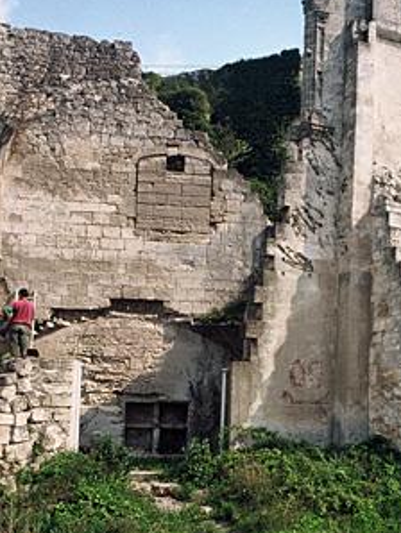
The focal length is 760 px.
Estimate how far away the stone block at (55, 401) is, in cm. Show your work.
Endpoints: (42, 399), (71, 400)
Physical size ≈ 37.0 cm
Size in pixels = √((71 - 42)² + (400 - 399)²) = 29 px
Distance from the camera = focal length · physical size / size in pixels = 760 · 37.0 / 29 = 969.7 cm
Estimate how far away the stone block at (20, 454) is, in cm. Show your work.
Endpoints: (5, 453), (32, 453)
Physical size ≈ 32.1 cm
Size in pixels = 32 - 5 = 27 px
Distance from the camera = focal length · physical size / size in pixels = 760 · 32.1 / 27 = 903.6 cm
